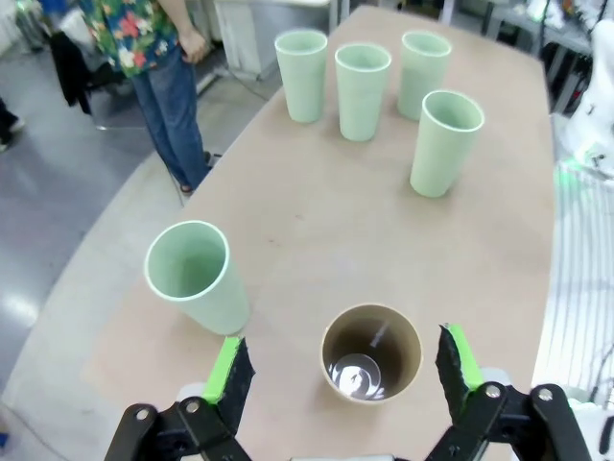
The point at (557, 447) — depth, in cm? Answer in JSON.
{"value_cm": 5.8}
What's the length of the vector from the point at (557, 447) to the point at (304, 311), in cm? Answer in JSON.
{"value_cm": 41.0}
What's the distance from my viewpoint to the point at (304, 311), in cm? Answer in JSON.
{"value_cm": 45.9}
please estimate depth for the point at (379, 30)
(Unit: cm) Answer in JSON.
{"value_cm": 83.7}
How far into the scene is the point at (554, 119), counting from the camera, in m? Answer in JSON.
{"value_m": 0.849}
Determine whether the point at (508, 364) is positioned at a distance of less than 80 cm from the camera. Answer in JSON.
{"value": true}
